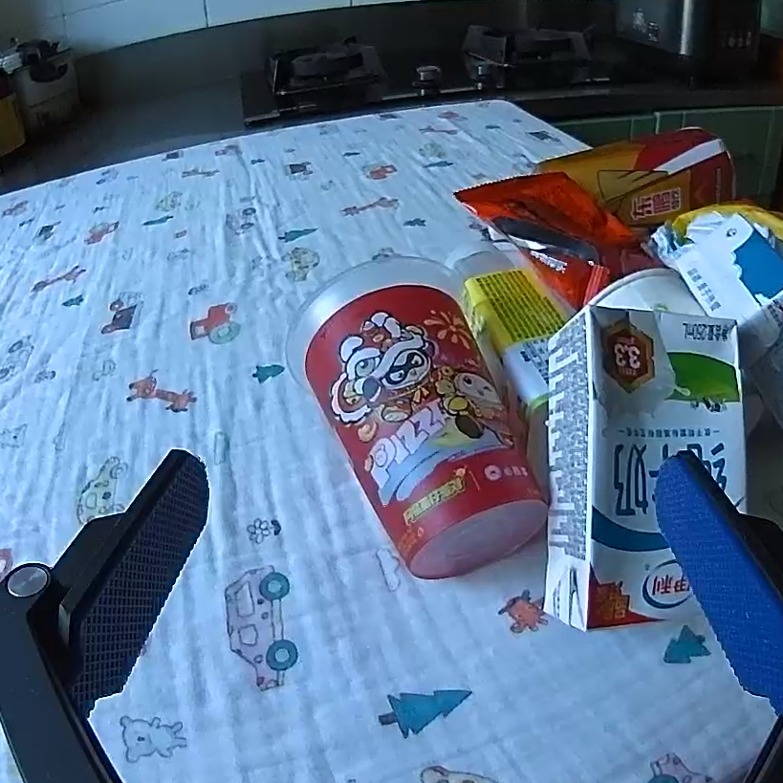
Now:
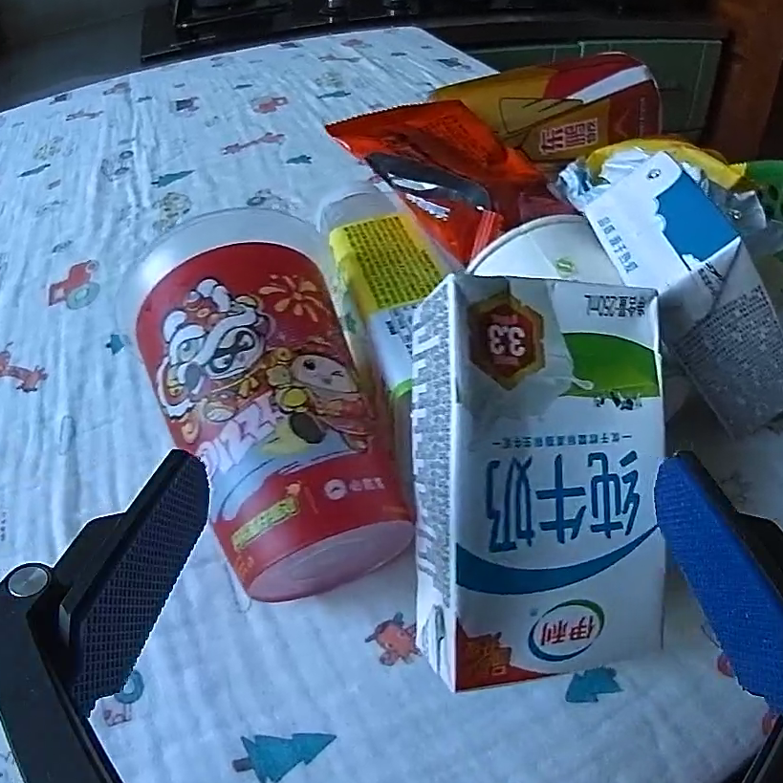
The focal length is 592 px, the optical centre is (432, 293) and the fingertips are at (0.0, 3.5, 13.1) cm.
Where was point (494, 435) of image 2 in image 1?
[620, 425]
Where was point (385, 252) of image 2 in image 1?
[514, 299]
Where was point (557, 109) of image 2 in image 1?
[646, 180]
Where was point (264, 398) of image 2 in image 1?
[434, 403]
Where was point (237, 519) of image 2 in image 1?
[410, 498]
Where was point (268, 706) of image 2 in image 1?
[414, 668]
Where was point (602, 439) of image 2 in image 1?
[698, 433]
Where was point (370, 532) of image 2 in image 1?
[516, 511]
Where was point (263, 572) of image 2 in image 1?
[429, 541]
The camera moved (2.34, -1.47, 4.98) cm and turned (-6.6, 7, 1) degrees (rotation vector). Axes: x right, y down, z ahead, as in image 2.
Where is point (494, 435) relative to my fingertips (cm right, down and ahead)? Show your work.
Match in image 1: (620, 425)
Lens distortion: small
Corrected for the turn = (620, 425) rotated by (6.6, -7, -1) degrees = (542, 349)
Disparity in y = 349 - 435 = -86 px
Pixels from centre = 349 - 293 = 56 px
Depth = (focal length * move down - pixels from centre * move ahead) / disparity = (592 * (-1.47) - 56 * 4.98) / (-86) = (-870.24 - 278.88) / (-86) = -1149.12 / (-86) = 13.4 cm
Right of the camera = (x - centre x) * depth / focal length = (494 - 432) * 13.4 / 592 = 1.4 cm
Down from the camera = (y - centre y) * depth / focal length = (435 - 293) * 13.4 / 592 = 3.2 cm
Offset = (right, down, depth) - fingertips = (1.4, 3.2, 13.4) - (0.0, 3.5, 13.1) = (1.4, -0.3, 0.3) cm
Is that point where the fingertips would close? yes
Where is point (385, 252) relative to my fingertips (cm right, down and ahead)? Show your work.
Match in image 1: (514, 299)
Lens distortion: small
Corrected for the turn = (514, 299) rotated by (6.6, -7, -1) degrees = (441, 230)
Disparity in x = 441 - 385 = 56 px
Pixels from centre = 441 - 432 = 9 px
Depth = (focal length * move right - pixels from centre * move ahead) / disparity = (592 * 2.34 - 9 * 4.98) / 56 = (1385.28 - 44.82) / 56 = 1340.46 / 56 = 23.9 cm
Right of the camera = (x - centre x) * depth / focal length = (385 - 432) * 23.9 / 592 = -1.9 cm
Down from the camera = (y - centre y) * depth / focal length = (252 - 293) * 23.9 / 592 = -1.7 cm
Offset = (right, down, depth) - fingertips = (-1.9, -1.7, 23.9) - (0.0, 3.5, 13.1) = (-1.9, -5.2, 10.8) cm
Is that point where the fingertips would close? no
